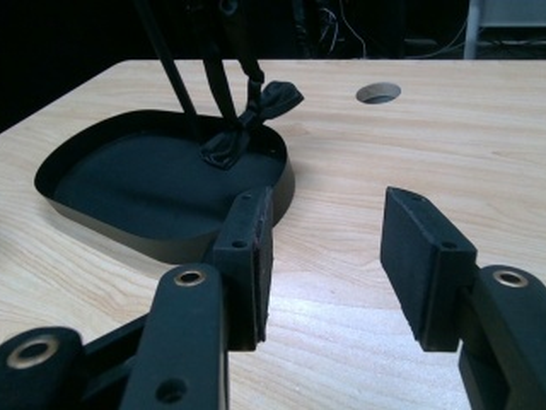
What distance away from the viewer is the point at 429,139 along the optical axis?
32.5cm

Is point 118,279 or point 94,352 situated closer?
point 94,352

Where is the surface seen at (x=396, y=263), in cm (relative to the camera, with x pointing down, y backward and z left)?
(1.5, -9.2, -3.1)

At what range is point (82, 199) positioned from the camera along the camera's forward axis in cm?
39.6

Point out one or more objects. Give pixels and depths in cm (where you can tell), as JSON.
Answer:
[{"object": "bow tie", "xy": [248, 120]}, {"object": "tray", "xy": [108, 183], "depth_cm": 40.5}]

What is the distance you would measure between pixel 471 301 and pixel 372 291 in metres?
0.17

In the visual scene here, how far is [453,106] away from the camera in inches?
13.87

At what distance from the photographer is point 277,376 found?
0.21 metres

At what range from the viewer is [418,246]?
78mm

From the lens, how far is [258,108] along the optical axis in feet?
1.00

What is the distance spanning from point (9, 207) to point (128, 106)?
21.1 centimetres

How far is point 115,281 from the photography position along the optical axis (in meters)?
0.30

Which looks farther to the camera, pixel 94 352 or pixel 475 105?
pixel 475 105

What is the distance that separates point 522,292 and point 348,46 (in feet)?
6.63

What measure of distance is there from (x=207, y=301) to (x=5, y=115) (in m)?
1.07

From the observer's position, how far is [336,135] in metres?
0.36

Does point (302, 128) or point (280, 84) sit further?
point (302, 128)

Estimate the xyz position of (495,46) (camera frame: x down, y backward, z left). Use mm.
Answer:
(-757, -1695, -1067)
